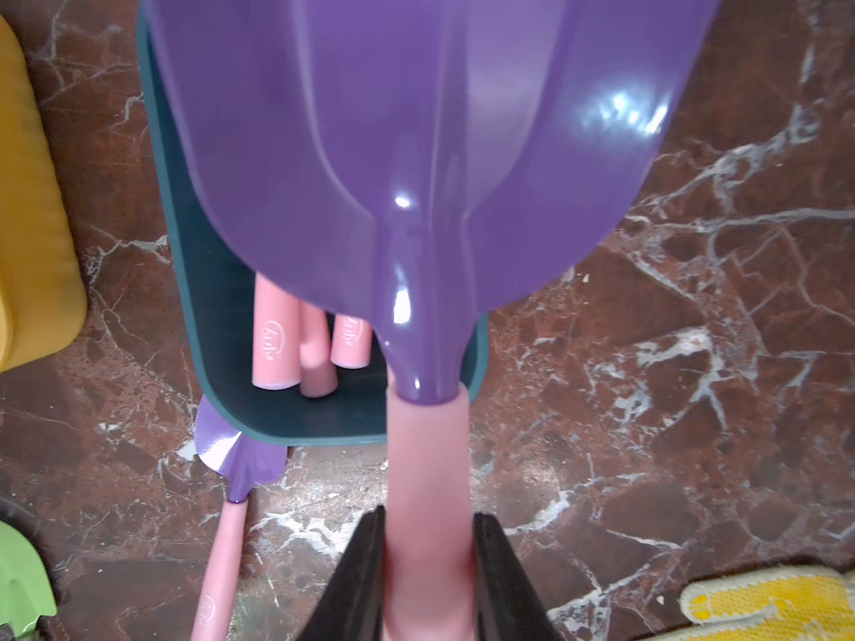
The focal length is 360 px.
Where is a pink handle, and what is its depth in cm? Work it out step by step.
Pixel: (429, 535)
Opposite edges: (386, 512), (471, 512)
Span in the image = 471 - 386 = 85 px
Physical span ≈ 1.8 cm
Depth = focal length · physical span / span in the image = 360 · 1.8 / 85 = 7.6 cm
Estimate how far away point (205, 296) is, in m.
0.21
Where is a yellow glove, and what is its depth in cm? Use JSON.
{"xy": [807, 612], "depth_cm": 27.7}
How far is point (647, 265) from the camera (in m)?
0.25
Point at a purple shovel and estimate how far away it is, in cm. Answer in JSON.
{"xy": [251, 461], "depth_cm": 28.0}
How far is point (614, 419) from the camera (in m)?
0.27
